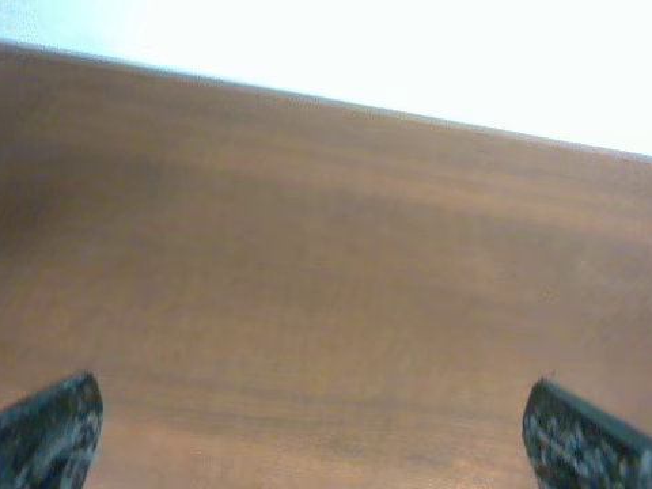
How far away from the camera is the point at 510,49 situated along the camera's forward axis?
0.50 m

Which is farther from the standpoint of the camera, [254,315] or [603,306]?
[603,306]

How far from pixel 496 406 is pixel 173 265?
1.112ft

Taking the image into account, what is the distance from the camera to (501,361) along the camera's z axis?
42.8cm

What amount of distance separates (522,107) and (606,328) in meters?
0.28

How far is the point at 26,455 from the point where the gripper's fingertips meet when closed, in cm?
5.3

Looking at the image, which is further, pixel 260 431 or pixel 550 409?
pixel 260 431

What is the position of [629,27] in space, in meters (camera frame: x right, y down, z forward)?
(0.318, -0.227, 0.460)

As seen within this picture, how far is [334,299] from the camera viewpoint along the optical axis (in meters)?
0.44

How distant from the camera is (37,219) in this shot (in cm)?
45.4

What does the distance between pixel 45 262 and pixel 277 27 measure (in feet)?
1.18

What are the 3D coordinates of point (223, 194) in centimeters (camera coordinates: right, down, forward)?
(-11.4, -5.5, 49.2)

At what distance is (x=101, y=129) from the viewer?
521 mm

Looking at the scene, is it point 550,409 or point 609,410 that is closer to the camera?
point 550,409

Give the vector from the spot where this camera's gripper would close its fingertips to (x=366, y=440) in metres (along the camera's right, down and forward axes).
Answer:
(0.037, 0.136, 0.285)

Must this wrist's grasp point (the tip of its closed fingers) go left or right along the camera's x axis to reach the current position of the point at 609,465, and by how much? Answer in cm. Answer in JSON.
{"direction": "right", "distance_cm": 4.8}

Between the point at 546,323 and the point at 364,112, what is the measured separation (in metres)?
0.33

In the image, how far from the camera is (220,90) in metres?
0.57

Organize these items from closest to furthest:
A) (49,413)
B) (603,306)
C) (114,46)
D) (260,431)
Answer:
(49,413)
(260,431)
(603,306)
(114,46)

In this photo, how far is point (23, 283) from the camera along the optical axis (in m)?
0.42

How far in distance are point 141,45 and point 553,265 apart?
22.27 inches

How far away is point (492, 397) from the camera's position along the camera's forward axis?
409 mm

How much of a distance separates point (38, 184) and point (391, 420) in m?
0.44

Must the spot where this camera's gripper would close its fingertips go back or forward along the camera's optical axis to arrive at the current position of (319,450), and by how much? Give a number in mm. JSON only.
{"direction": "forward", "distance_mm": 278}

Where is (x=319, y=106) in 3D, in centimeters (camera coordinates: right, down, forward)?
(-0.8, -17.9, 57.3)

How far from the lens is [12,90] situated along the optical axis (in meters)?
0.54

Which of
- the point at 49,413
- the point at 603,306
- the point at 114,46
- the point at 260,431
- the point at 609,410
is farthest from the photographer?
the point at 114,46
